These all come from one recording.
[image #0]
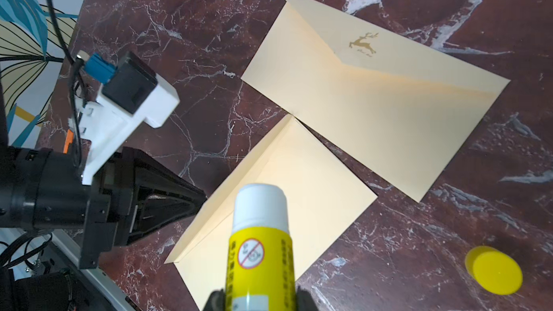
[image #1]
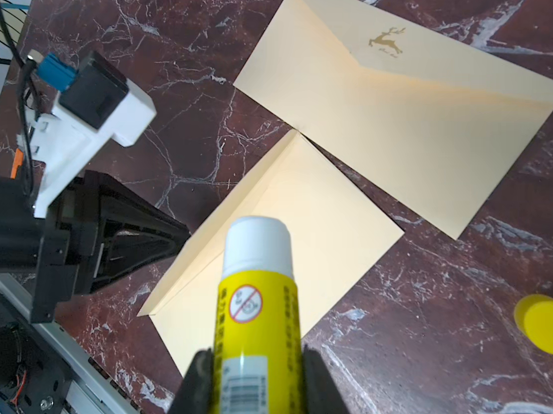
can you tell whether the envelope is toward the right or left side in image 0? right
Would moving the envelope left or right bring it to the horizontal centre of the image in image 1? left
